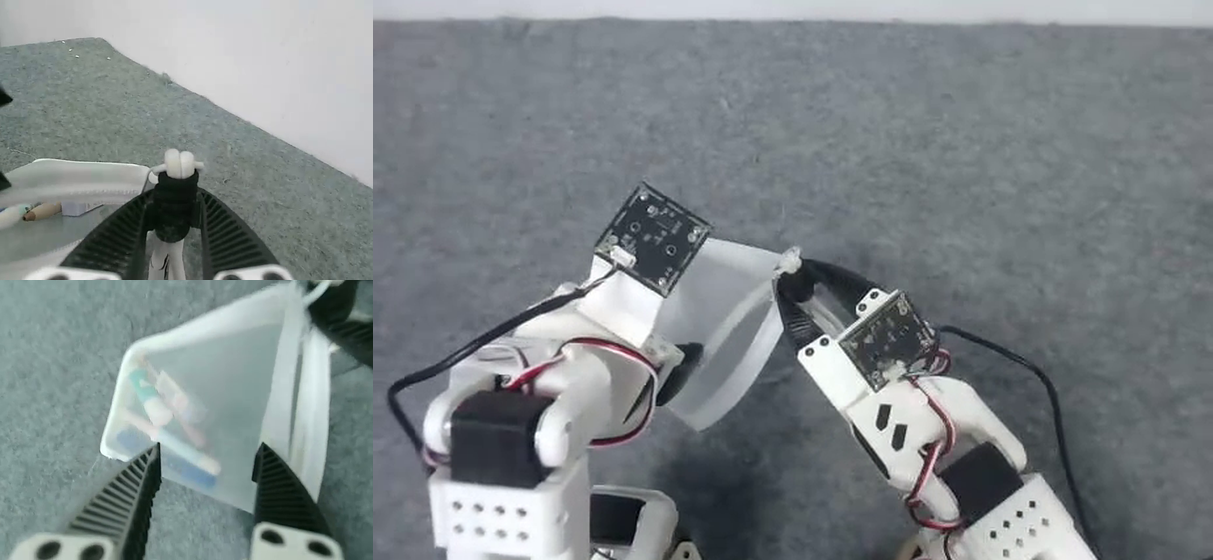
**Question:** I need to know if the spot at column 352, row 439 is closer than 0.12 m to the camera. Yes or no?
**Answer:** no

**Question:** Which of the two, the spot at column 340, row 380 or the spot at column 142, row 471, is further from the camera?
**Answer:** the spot at column 340, row 380

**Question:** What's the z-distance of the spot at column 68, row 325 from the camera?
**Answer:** 0.356 m

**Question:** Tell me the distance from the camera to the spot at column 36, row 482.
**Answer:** 0.341 m

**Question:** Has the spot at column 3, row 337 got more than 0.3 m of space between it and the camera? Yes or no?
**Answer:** yes

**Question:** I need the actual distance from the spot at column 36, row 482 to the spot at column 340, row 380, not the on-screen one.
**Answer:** 0.366 m

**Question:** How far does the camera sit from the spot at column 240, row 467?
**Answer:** 0.253 m

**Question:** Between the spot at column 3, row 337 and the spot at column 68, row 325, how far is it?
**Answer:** 0.127 m

